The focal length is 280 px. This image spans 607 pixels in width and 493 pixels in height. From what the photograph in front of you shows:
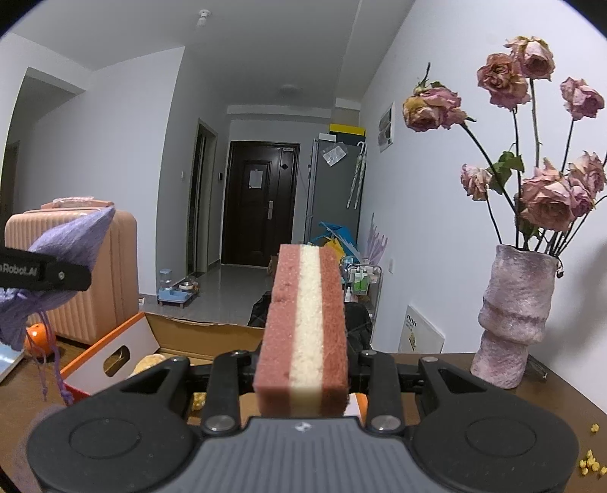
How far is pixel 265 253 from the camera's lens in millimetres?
4744

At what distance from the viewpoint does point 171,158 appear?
8.130 feet

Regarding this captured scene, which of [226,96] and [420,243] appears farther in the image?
[226,96]

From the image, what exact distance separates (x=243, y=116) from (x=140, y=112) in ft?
7.409

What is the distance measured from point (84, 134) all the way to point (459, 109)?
11.521ft

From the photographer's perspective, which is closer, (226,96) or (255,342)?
(255,342)

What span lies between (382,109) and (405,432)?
8.563 ft

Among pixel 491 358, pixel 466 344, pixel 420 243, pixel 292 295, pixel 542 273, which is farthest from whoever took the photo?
pixel 420 243

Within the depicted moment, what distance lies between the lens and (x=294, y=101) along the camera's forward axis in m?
3.708

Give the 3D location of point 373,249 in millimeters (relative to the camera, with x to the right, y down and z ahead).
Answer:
(554, -193, 2214)

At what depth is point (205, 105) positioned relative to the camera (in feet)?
9.891

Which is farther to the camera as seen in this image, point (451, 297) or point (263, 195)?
point (263, 195)

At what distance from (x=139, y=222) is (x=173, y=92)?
1.347m

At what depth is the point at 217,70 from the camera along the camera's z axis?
2.675 metres

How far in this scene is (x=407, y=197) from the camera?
154.5 cm

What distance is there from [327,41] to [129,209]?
8.321 feet

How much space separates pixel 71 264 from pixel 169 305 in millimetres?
2788

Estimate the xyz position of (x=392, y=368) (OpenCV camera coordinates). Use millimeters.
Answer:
(29, 31, 86)

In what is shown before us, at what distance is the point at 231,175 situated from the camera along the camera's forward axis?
4428 mm

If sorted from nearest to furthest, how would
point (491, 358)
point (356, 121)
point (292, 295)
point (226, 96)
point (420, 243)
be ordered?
point (292, 295), point (491, 358), point (420, 243), point (356, 121), point (226, 96)

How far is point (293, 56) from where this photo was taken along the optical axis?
93.26 inches

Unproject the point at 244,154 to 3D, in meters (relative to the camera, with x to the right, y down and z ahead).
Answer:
(-1.009, -1.996, 4.360)

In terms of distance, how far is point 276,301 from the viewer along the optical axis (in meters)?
0.112
